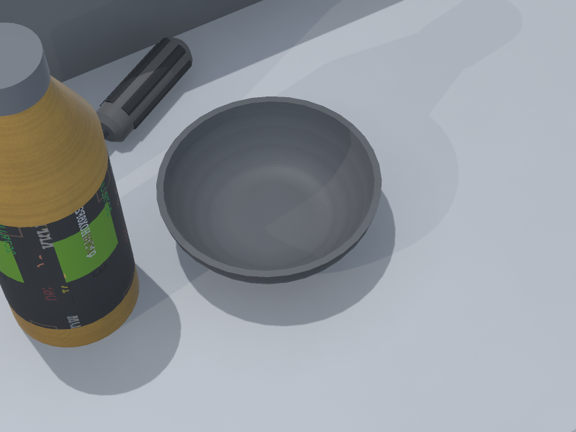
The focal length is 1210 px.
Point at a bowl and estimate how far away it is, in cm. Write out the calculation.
Location: (268, 189)
Opposite edges: (156, 190), (380, 190)
Span in the image = 380 - 156 = 224 px
True span ~ 9.4 cm
Depth = focal length * true span / span in the image = 1210 * 9.4 / 224 = 50.8 cm
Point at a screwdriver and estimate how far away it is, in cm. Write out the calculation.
Location: (143, 88)
Opposite edges: (127, 75), (158, 103)
Span in the image = sqrt((158 - 127)**2 + (103 - 75)**2) = 42 px
True span ~ 1.9 cm
Depth = focal length * true span / span in the image = 1210 * 1.9 / 42 = 54.7 cm
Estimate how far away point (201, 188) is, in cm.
53.3
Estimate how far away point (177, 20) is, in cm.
59.1
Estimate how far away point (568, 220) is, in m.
0.527
